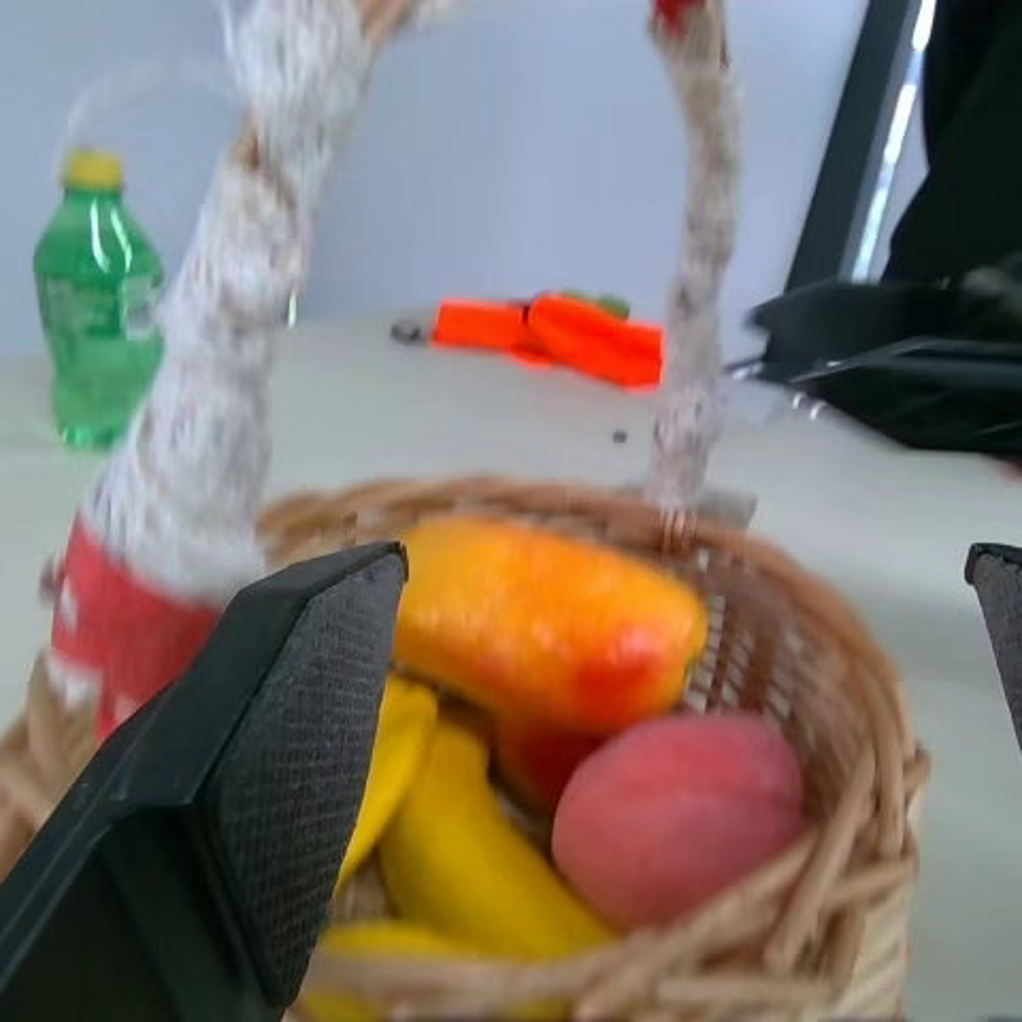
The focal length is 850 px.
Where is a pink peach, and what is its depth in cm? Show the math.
Location: (680, 814)
Opposite edges: (570, 881), (782, 739)
Size in pixels = sqrt((782 - 570)**2 + (881 - 739)**2) = 255 px
Actual size ~ 6.4 cm
Distance from the camera = focal length * actual size / size in pixels = 850 * 6.4 / 255 = 21.3 cm
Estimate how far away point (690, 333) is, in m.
0.24
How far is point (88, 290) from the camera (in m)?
0.43
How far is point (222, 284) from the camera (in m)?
0.12
